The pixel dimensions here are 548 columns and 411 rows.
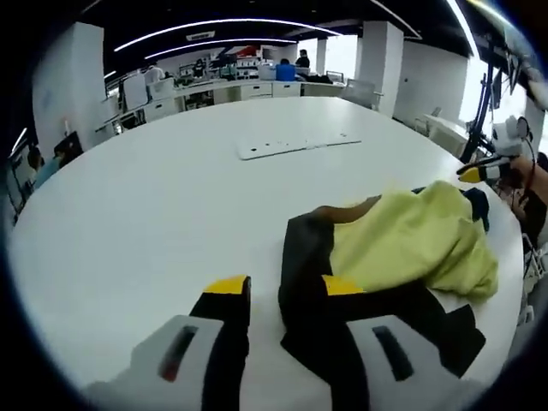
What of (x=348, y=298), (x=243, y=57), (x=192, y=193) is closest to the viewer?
(x=348, y=298)

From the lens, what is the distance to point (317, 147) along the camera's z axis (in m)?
0.35

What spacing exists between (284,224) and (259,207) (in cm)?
4.0

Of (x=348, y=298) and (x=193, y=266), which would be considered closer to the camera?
(x=348, y=298)

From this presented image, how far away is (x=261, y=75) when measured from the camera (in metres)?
2.22

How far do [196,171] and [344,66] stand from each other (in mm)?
5839

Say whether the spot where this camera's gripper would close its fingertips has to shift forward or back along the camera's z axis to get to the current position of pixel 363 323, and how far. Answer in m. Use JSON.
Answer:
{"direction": "back", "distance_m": 0.069}

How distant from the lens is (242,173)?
274 millimetres

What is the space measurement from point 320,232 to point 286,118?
1.472 ft

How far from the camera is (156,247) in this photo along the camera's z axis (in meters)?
0.16

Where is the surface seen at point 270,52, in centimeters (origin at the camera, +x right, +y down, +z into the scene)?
(-32.5, -404.1, 365.3)

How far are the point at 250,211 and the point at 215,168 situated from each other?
125mm

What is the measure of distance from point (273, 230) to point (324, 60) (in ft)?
21.27

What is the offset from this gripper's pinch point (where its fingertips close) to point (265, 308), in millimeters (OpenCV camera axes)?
(-11, 36, 4)

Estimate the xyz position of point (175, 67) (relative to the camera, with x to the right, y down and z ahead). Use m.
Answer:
(-3.514, -4.460, 3.933)

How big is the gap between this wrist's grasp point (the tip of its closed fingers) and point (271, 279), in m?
0.03

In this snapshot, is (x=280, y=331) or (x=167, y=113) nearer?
(x=280, y=331)

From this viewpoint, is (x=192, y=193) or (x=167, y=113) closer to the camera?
(x=192, y=193)

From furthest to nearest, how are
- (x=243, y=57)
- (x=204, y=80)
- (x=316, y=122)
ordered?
(x=243, y=57)
(x=204, y=80)
(x=316, y=122)

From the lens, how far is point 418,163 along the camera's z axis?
33.9 centimetres

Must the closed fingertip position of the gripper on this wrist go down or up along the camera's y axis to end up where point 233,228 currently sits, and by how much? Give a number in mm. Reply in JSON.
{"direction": "up", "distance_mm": 22}

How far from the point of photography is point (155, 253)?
158 mm

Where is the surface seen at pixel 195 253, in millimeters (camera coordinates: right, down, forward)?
(-88, 52, 164)

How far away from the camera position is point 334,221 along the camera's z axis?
0.556 ft

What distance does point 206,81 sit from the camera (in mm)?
3515

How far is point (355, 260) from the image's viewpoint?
0.14 meters

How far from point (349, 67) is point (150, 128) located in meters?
5.55
